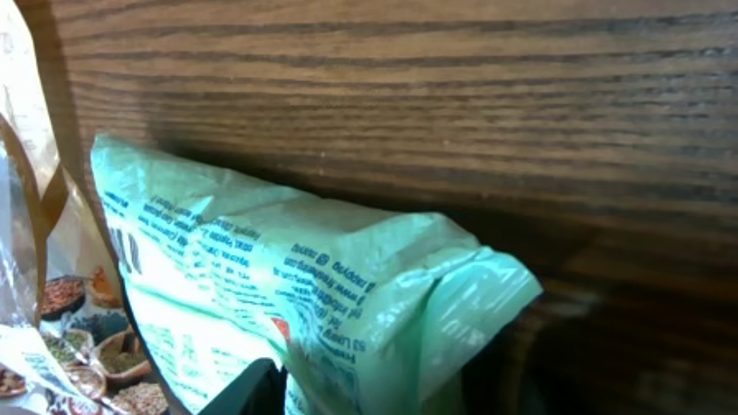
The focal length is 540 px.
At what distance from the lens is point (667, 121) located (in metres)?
0.065

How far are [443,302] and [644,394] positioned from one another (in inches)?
1.52

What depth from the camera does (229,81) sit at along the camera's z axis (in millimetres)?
123

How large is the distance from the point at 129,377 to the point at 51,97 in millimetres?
102

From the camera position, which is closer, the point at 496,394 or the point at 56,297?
the point at 496,394

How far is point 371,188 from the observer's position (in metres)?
0.104

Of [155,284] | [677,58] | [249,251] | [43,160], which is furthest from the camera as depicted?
[43,160]

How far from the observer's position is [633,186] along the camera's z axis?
0.231 ft

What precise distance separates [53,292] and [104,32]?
94 mm

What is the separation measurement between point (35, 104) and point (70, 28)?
2.8 cm

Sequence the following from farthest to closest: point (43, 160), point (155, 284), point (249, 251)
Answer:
point (43, 160) → point (155, 284) → point (249, 251)

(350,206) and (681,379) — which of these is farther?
(350,206)

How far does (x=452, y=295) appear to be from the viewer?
0.227 ft

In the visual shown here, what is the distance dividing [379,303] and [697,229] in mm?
43

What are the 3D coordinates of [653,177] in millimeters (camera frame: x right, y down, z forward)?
(38, -4, 68)

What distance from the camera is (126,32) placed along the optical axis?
0.146m

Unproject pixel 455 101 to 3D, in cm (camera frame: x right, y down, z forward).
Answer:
(1.4, -1.7, 8.5)

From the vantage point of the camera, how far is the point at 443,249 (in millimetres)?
72

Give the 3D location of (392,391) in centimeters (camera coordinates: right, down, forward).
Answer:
(0.3, 2.5, 7.3)

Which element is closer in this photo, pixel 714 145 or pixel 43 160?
pixel 714 145

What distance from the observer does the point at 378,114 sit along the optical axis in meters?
0.097

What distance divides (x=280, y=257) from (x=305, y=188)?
3.4 centimetres

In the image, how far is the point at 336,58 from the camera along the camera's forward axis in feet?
0.324
